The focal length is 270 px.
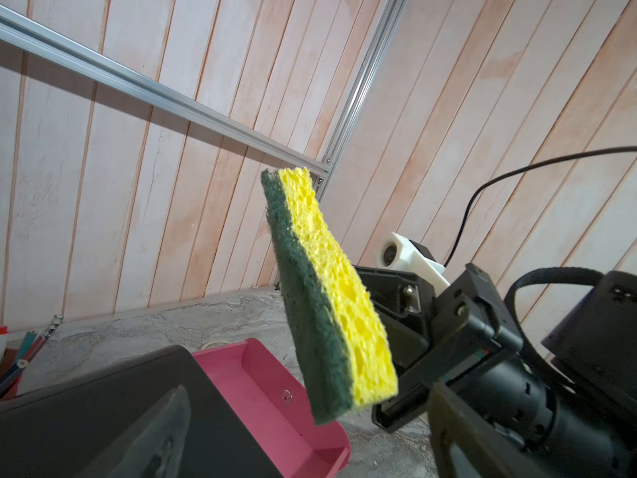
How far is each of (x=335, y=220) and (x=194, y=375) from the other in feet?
2.01

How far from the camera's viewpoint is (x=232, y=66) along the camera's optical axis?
1.576ft

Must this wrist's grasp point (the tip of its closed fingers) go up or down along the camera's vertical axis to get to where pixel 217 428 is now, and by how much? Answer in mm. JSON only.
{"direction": "down", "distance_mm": 80}

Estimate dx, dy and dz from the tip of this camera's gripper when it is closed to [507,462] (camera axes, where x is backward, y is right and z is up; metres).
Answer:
(0.032, 0.047, 0.005)

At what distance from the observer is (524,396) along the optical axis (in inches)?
5.11

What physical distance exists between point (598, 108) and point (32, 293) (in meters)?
1.01

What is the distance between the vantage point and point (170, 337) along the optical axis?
0.48 meters

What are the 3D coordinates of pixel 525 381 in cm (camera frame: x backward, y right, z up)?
(-13.3, 10.0, -6.5)

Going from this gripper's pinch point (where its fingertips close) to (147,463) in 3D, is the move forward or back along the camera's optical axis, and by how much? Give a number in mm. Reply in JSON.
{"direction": "back", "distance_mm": 27}

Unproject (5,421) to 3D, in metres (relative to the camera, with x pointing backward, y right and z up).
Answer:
(-0.142, -0.179, -0.098)

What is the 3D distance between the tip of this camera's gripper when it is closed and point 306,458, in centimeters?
25.4

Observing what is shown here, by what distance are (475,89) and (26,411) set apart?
2.700 feet

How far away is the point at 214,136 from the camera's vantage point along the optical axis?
510 mm

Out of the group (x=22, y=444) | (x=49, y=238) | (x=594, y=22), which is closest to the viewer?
(x=22, y=444)

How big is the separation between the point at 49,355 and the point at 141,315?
0.14 meters

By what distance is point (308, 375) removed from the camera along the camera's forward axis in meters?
0.08

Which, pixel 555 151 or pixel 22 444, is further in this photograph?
pixel 555 151

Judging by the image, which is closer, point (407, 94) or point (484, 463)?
point (484, 463)

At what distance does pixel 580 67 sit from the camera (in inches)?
21.37

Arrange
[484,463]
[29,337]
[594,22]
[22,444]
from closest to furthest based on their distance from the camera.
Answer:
[484,463]
[22,444]
[29,337]
[594,22]

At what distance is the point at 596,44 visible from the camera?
0.53 m

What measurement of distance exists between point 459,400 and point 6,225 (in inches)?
20.49

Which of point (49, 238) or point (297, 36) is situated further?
point (297, 36)

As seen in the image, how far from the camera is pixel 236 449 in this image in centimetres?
18.6

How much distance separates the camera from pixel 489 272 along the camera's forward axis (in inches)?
24.01

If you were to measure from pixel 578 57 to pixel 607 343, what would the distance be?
0.65 metres

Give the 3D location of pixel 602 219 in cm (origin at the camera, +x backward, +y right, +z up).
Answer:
(-52.5, 53.1, 3.4)
